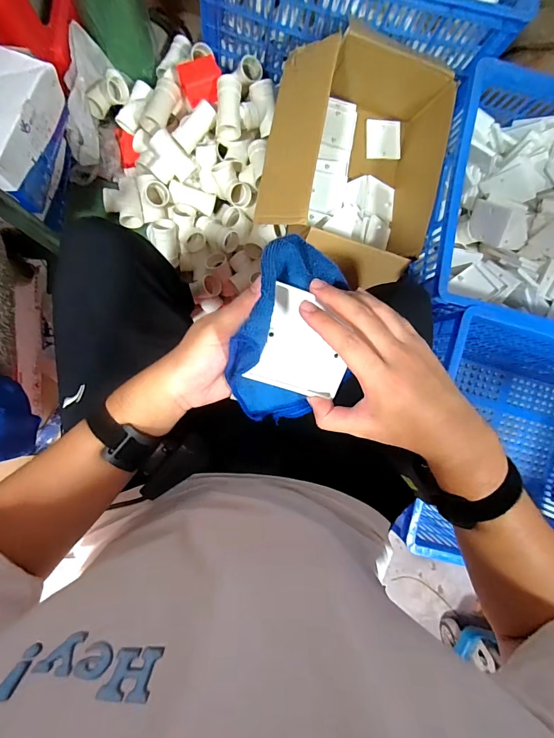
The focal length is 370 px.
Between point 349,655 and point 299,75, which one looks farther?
point 299,75

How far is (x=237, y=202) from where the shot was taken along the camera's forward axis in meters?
0.905

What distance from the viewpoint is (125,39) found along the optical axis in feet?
2.731

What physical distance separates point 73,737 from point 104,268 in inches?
16.19

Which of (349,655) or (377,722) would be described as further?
(349,655)

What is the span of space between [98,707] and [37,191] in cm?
87.7

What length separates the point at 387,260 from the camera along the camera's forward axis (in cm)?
74.7

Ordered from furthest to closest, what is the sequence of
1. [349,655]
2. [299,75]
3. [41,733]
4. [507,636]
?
1. [299,75]
2. [507,636]
3. [349,655]
4. [41,733]

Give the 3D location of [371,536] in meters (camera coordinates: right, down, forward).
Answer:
(0.112, 0.198, 0.440)

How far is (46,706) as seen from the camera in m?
0.174

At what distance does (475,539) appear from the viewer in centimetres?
30.9

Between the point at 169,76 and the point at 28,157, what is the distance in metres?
0.395

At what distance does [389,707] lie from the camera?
203 mm

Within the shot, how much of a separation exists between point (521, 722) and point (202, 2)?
3.708ft

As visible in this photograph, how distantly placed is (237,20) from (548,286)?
0.881 meters

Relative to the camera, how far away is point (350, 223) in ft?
2.790

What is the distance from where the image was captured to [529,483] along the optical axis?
1168 millimetres

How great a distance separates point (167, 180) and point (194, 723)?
0.964 meters

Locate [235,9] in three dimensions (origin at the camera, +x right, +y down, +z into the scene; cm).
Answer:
(-8.5, -73.4, 76.1)

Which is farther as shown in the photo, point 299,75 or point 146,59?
point 146,59

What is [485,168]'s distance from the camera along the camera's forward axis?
2.491 ft

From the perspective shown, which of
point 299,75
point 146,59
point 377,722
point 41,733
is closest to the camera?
point 41,733

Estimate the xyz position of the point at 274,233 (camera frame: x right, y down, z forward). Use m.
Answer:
(-0.006, -0.329, 0.903)
